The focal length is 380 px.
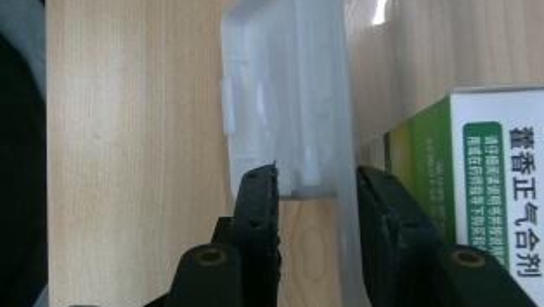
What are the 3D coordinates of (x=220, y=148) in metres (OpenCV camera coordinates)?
(-0.025, -0.002, 0.186)

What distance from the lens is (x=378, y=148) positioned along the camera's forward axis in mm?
168

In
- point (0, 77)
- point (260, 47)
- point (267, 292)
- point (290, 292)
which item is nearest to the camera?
point (267, 292)

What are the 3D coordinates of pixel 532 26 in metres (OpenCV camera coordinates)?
(0.127, -0.061, 0.181)

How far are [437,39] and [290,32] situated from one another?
12.5 centimetres

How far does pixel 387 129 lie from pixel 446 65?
0.140 ft

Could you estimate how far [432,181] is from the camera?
0.089 m

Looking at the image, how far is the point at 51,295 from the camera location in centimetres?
18.4

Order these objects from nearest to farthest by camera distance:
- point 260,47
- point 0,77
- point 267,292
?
1. point 267,292
2. point 260,47
3. point 0,77

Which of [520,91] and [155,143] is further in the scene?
[155,143]

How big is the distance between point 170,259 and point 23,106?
0.552 ft

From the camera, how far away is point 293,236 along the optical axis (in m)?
0.179

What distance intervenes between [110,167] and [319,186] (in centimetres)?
14.7

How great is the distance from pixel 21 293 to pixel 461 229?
31.5cm

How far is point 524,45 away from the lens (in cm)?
18.0

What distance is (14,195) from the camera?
0.842ft

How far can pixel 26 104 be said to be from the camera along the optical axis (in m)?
0.265

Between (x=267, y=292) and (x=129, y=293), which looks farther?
(x=129, y=293)

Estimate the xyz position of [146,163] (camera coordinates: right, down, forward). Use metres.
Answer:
(-0.062, 0.005, 0.188)

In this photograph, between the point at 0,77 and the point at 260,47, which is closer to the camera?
the point at 260,47

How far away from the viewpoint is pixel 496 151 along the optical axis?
3.27 inches

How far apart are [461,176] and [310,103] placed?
38mm

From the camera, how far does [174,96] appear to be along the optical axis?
0.190 m
